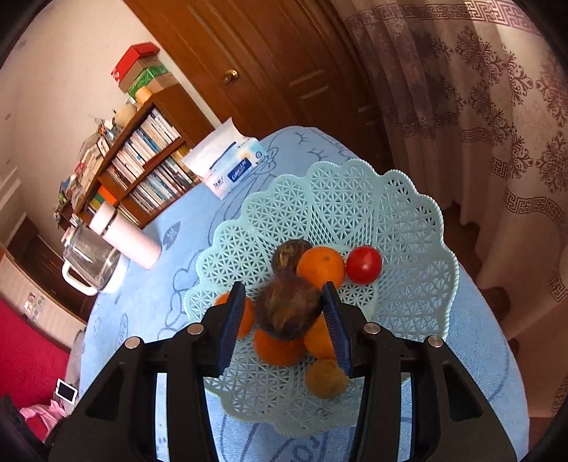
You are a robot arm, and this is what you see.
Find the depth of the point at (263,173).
359 mm
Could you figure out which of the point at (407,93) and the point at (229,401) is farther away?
The point at (407,93)
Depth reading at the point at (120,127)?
851 mm
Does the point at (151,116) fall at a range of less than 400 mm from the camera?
No
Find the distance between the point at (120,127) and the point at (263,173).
1092 mm
